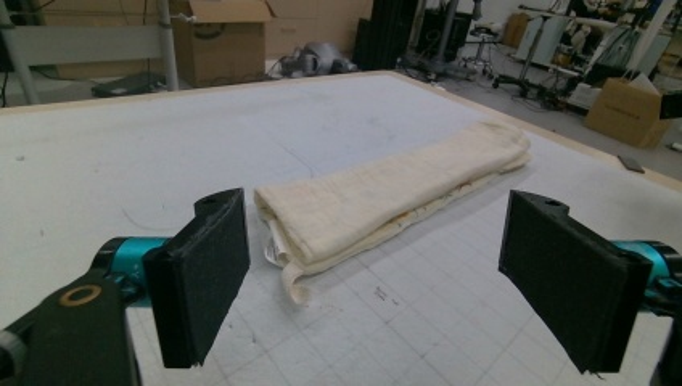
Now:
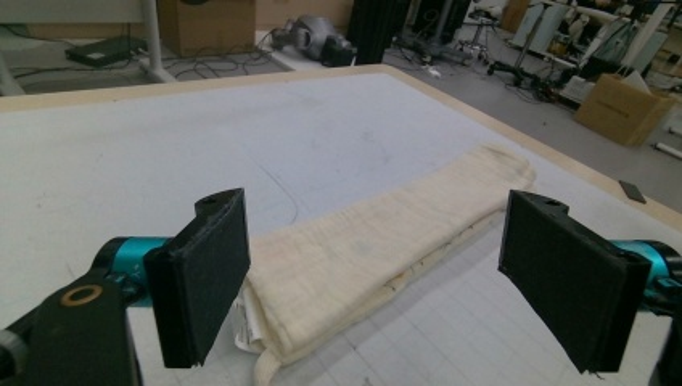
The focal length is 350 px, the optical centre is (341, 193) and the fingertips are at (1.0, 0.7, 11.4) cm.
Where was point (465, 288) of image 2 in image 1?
[466, 228]
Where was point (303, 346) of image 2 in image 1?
[322, 259]
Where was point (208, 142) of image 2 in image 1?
[232, 127]
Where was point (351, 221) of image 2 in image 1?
[359, 176]
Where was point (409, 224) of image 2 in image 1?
[411, 177]
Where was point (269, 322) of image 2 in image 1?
[292, 240]
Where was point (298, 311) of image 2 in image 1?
[317, 233]
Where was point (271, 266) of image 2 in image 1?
[291, 202]
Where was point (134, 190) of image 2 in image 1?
[172, 161]
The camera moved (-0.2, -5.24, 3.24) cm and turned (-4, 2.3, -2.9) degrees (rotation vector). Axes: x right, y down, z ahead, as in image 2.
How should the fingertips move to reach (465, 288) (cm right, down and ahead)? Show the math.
Match in image 1: (466, 228)
Lens distortion: small
With the camera's turn undone = (466, 228) rotated by (4, -2.3, 2.9) degrees = (449, 209)
Shift in y = 209 - 288 = -79 px
Pixels from centre = 209 - 193 = 16 px
Depth = (focal length · move down - pixels from centre · move ahead) / shift = (350 · (-5.24) - 16 · 3.24) / (-79) = (-1834 - 51.84) / (-79) = -1885.84 / (-79) = 23.9 cm
Right of the camera = (x - centre x) · depth / focal length = (465 - 341) · 23.9 / 350 = 8.5 cm
Down from the camera = (y - centre y) · depth / focal length = (288 - 193) · 23.9 / 350 = 6.5 cm
Offset = (right, down, depth) - fingertips = (8.5, 6.5, 23.9) - (1.0, 0.7, 11.4) = (7.5, 5.8, 12.5) cm
Between the fingers? no
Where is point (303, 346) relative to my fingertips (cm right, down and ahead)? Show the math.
Match in image 1: (322, 259)
Lens distortion: small
With the camera's turn undone = (322, 259) rotated by (4, -2.3, 2.9) degrees = (305, 233)
Shift in y = 233 - 346 = -113 px
Pixels from centre = 233 - 193 = 40 px
Depth = (focal length · move down - pixels from centre · move ahead) / shift = (350 · (-5.24) - 40 · 3.24) / (-113) = (-1834 - 129.6) / (-113) = -1963.6 / (-113) = 17.4 cm
Right of the camera = (x - centre x) · depth / focal length = (303 - 341) · 17.4 / 350 = -1.9 cm
Down from the camera = (y - centre y) · depth / focal length = (346 - 193) · 17.4 / 350 = 7.6 cm
Offset = (right, down, depth) - fingertips = (-1.9, 7.6, 17.4) - (1.0, 0.7, 11.4) = (-2.9, 6.9, 6.0) cm
Between the fingers? no
